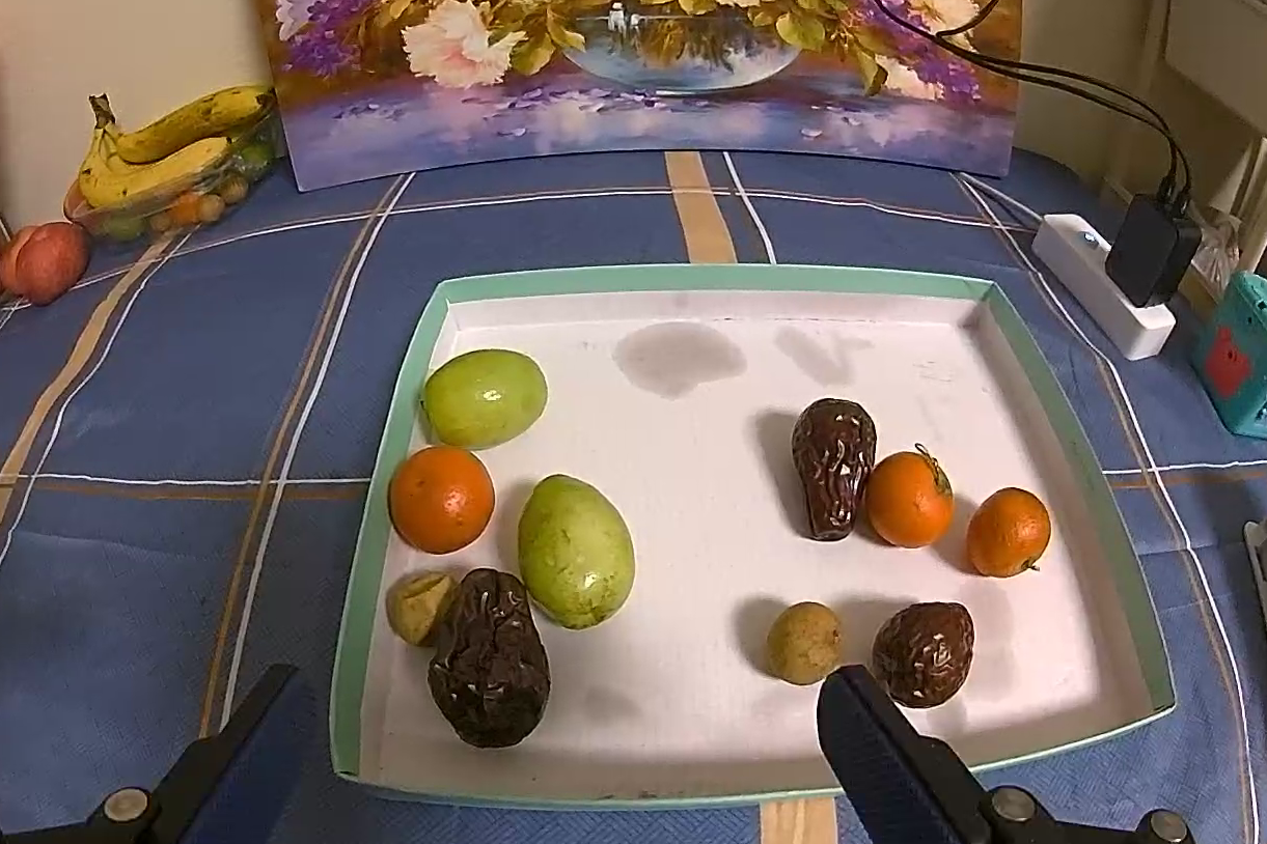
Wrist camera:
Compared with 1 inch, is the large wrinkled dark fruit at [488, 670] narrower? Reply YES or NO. NO
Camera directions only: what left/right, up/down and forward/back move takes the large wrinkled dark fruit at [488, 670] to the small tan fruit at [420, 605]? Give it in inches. left: 1.0 / up: 0.6 / forward: 1.0
